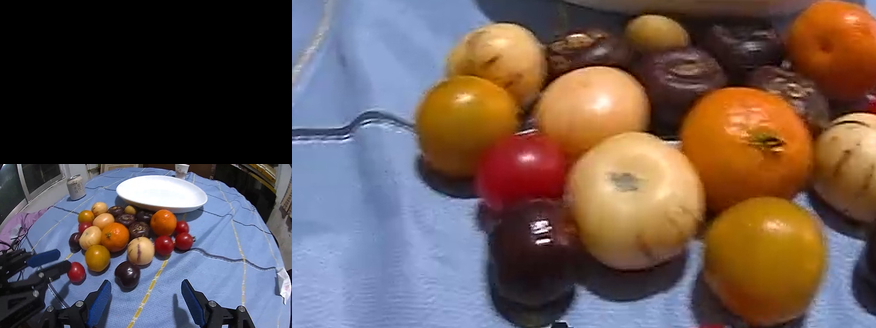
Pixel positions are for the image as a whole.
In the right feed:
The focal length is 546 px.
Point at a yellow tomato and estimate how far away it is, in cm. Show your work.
Location: (766, 261)
Endpoints: (702, 263), (827, 263)
Size in pixels = 827 - 702 = 125 px
Real size: about 3.6 cm
Distance = focal length * real size / size in pixels = 546 * 3.6 / 125 = 15.7 cm
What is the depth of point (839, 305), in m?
0.168
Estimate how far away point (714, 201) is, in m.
0.175
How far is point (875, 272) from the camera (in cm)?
16.3
